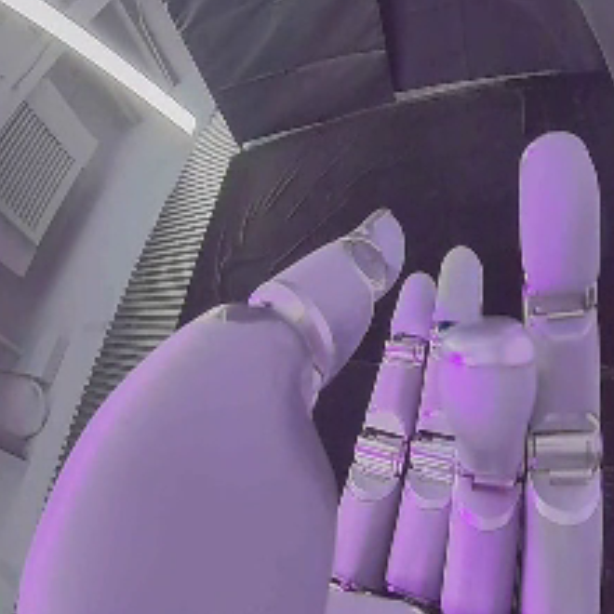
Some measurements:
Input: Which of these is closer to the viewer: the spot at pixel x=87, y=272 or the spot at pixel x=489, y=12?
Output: spot at pixel x=489, y=12
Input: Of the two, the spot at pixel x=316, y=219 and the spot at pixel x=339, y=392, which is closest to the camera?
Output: spot at pixel x=339, y=392
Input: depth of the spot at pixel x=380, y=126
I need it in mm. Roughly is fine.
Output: 1146
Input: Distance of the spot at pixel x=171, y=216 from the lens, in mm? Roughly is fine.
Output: 1452
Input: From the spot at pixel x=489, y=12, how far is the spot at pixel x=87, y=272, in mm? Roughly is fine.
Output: 1751
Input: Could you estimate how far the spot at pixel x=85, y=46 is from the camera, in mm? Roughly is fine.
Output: 1233
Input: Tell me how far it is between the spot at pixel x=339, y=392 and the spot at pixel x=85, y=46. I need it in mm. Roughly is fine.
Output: 1414
